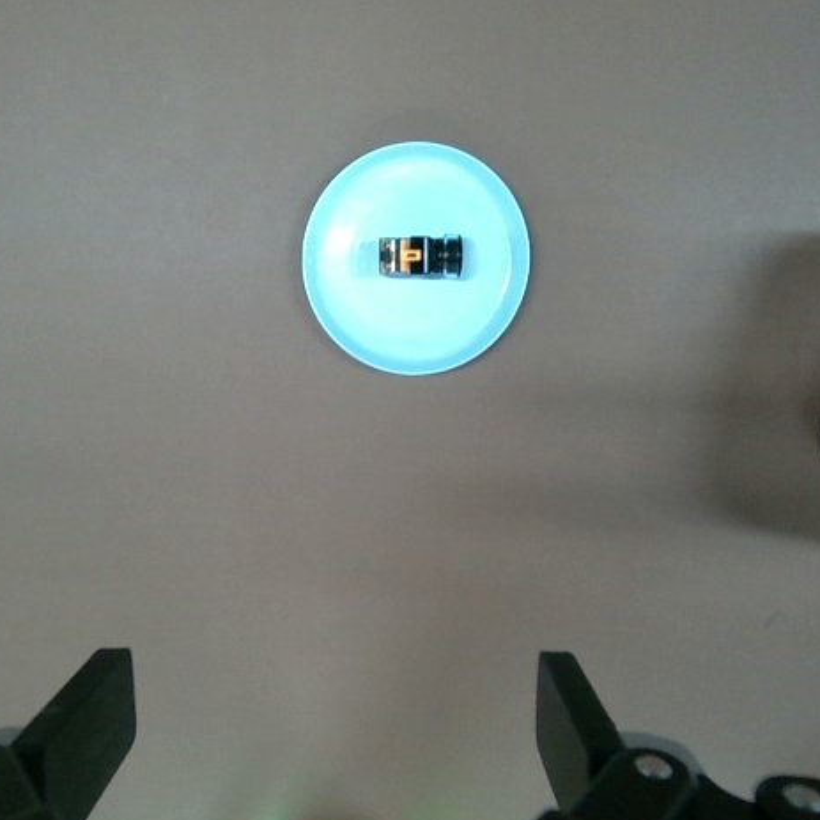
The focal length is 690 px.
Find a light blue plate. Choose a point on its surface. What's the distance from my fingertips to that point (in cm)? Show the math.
Where the fingertips would meet: pixel (336, 688), depth ≈ 16.4 cm
Light blue plate: pixel (422, 324), depth ≈ 58.1 cm
Ahead = object depth - fingertip depth = 58.1 - 16.4 = 41.7 cm
Right of the fingertips ≈ 4.7 cm
Down from the fingertips ≈ -15.0 cm
Straight-line distance = √(ahead² + right² + down²) = √(41.7² + 4.7² + (-15.0)²) = 44.6 cm
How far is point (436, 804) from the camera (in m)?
0.676
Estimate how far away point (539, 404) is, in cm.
59.5
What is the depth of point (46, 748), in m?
0.114
